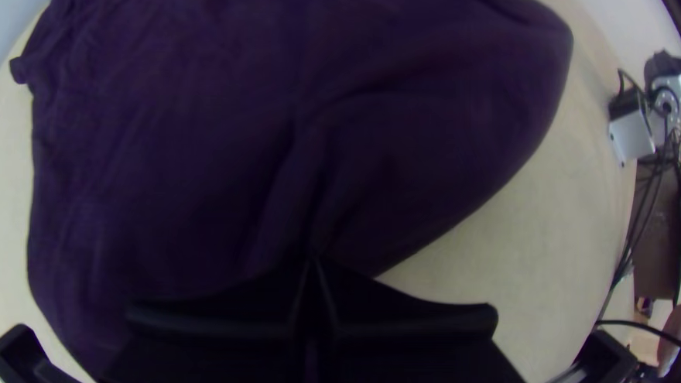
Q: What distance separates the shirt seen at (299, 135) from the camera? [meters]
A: approx. 0.120 m
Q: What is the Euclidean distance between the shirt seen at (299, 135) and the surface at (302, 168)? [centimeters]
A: approx. 1.6 cm
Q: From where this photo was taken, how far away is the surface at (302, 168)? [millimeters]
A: approx. 117 mm
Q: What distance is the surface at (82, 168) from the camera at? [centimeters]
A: approx. 10.7 cm
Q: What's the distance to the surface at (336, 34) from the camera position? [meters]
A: approx. 0.131 m
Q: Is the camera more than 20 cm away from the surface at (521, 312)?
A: no
